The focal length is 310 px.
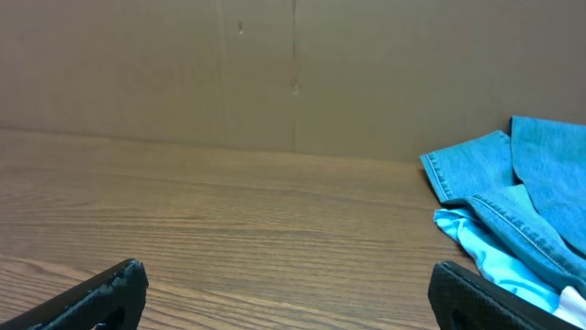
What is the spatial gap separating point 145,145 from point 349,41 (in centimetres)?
48.5

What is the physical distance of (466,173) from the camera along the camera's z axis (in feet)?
1.631

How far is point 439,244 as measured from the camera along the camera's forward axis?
38.7 centimetres

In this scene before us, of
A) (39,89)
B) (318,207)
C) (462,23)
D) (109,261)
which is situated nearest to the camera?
(109,261)

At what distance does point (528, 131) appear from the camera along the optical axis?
52.1cm

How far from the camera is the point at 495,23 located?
48.8 centimetres

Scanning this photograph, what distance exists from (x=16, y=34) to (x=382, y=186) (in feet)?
2.696

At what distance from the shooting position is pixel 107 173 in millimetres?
551

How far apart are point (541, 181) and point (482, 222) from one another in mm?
156

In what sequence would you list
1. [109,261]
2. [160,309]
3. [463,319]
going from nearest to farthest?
[463,319] < [160,309] < [109,261]

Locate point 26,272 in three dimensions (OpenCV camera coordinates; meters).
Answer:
(-0.298, 0.120, 0.334)

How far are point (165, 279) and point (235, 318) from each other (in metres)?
0.096

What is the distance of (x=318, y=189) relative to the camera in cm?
50.6

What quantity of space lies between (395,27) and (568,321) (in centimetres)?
44.6

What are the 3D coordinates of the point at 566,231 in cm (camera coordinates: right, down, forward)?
(32.1, 7.8, 36.2)

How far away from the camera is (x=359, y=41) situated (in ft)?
1.749

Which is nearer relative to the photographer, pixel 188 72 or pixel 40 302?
pixel 40 302

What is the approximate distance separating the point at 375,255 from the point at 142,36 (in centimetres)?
58.4

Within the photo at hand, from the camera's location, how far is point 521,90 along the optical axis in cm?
52.1

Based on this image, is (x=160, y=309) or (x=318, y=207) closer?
(x=160, y=309)

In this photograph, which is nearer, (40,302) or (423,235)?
(40,302)

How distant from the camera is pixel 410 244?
0.386 m

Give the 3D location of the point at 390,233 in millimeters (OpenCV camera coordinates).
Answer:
(129, 91, 407)
